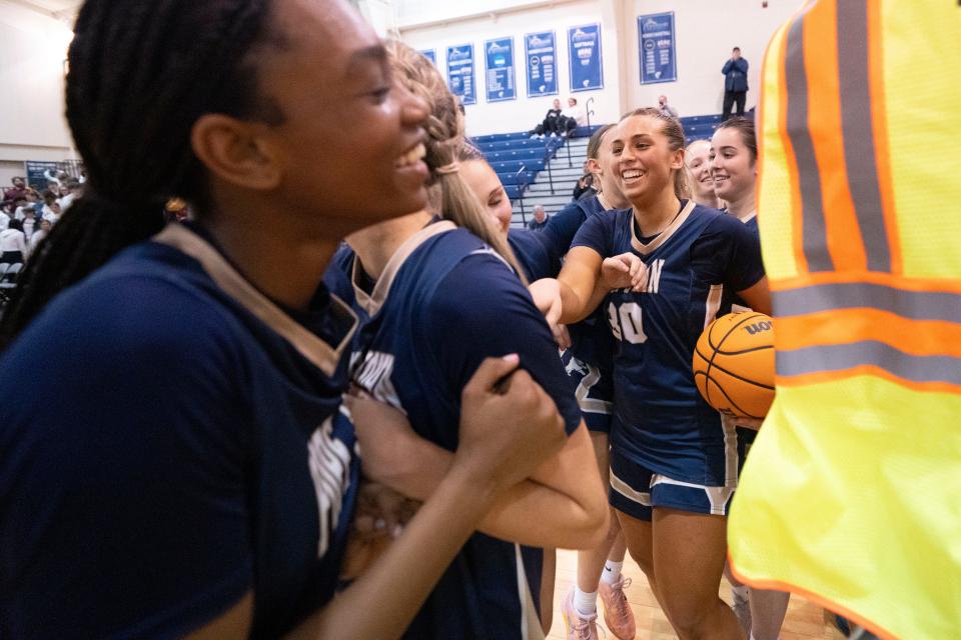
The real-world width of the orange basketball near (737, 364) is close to twenty-one centimetres.
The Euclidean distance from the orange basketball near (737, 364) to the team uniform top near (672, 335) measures twenty-six centimetres.
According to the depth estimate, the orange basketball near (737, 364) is one hundred seventy-six centimetres from the camera.
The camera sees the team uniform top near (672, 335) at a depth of two hundred centimetres.
